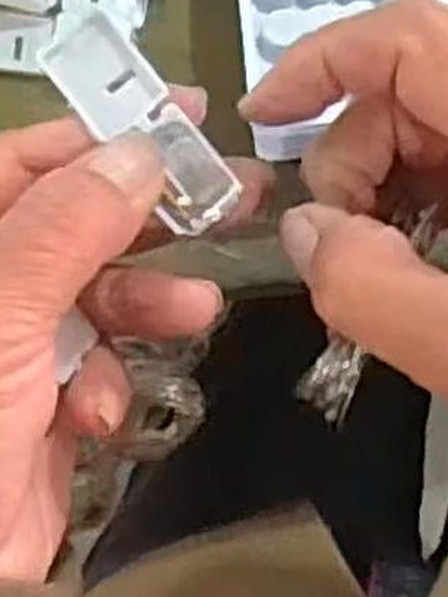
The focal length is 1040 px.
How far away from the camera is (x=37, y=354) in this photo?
0.716 feet

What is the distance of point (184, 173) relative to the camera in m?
0.249

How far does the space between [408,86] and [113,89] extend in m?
0.071

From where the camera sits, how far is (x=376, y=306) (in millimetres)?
218

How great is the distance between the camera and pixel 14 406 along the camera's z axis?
0.712ft

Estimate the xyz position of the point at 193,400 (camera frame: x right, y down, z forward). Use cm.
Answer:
(-0.8, 2.8, 29.1)

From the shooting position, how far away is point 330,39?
8.70 inches

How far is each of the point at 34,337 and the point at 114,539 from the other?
30.4cm

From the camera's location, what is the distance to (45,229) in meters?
0.219

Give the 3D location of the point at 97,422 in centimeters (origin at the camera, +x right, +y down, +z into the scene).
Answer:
(-2.8, 2.7, 23.0)

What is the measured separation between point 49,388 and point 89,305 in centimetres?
3.0

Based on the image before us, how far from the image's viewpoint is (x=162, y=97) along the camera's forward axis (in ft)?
0.799

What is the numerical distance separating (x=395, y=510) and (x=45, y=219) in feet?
1.067

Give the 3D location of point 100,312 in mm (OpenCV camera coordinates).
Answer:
(-29, 3, 247)

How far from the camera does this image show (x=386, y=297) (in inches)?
8.55

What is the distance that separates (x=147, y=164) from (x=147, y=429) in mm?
83

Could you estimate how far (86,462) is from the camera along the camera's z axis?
28.5 centimetres
